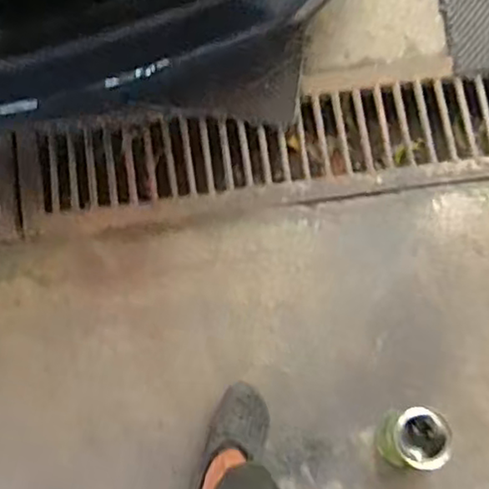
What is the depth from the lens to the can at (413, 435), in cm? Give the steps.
Edges: (376, 439), (451, 439)
Real size across the view ≈ 14.4 cm
Size in the image = 451 − 376 = 75 px
Focal length ≈ 660 px
Depth = focal length × real size / size in the image = 660 × 14.4 / 75 = 126.7 cm
